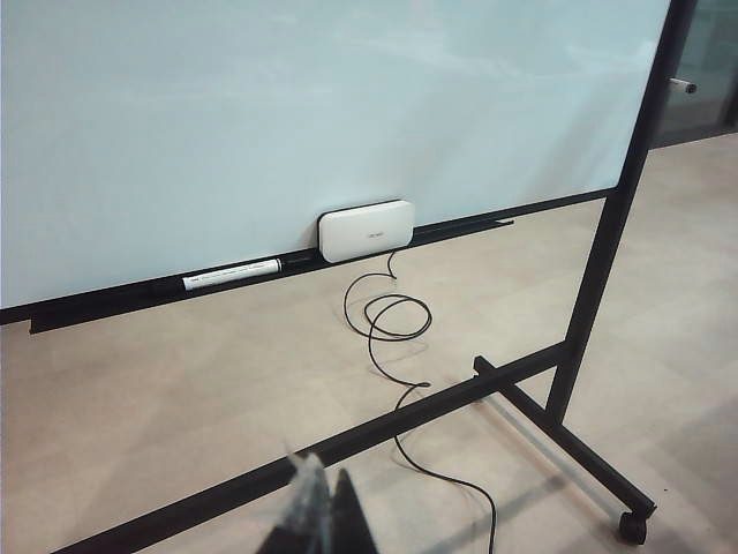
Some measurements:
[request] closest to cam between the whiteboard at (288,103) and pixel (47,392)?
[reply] the whiteboard at (288,103)
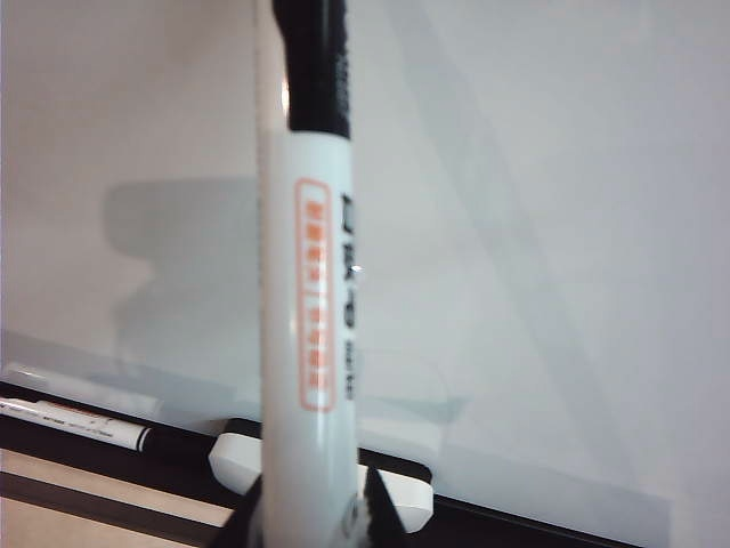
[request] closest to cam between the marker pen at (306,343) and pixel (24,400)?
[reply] the marker pen at (306,343)
